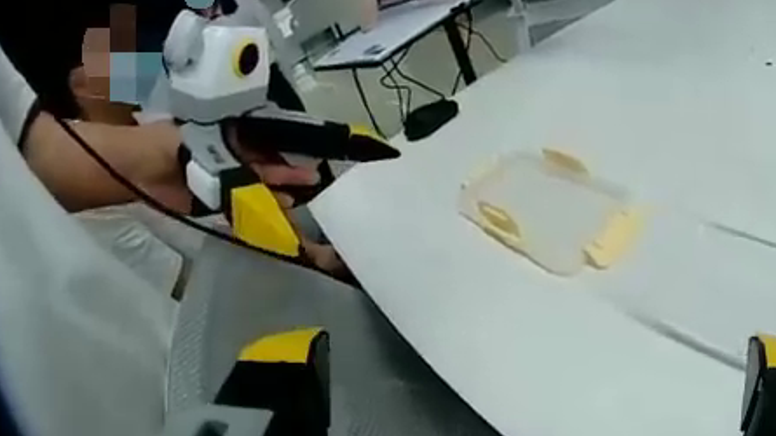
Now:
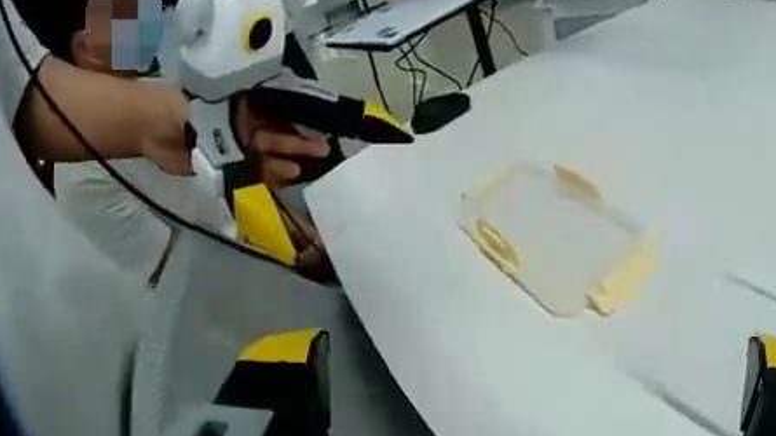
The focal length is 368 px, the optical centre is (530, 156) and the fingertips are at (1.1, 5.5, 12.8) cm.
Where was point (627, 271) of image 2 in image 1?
[618, 229]
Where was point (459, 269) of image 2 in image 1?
[465, 249]
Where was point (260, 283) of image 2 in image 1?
[280, 283]
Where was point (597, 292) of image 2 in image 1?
[593, 247]
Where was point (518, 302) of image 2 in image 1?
[521, 269]
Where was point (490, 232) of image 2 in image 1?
[492, 211]
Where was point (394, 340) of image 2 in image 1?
[412, 319]
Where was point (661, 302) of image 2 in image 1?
[651, 252]
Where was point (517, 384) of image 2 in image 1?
[528, 338]
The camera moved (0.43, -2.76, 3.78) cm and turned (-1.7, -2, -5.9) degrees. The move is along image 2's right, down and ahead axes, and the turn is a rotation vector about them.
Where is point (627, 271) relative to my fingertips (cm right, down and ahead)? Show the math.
Match in image 1: (618, 229)
Lens distortion: too large to triangulate
Depth ≈ 27.7 cm
Right of the camera ≈ 7.8 cm
Down from the camera ≈ 9.2 cm
Offset = (right, down, depth) - fingertips = (7.8, 9.2, 27.7) - (1.1, 5.5, 12.8) = (6.7, 3.7, 14.9) cm
Between the fingers? no
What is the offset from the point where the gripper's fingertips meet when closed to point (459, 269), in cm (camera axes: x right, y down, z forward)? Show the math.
Match in image 1: (465, 249)
Lens distortion: too large to triangulate
Depth ≈ 31.6 cm
Right of the camera ≈ -6.4 cm
Down from the camera ≈ 10.2 cm
Offset = (right, down, depth) - fingertips = (-6.4, 10.2, 31.6) - (1.1, 5.5, 12.8) = (-7.5, 4.7, 18.8) cm
Between the fingers? no
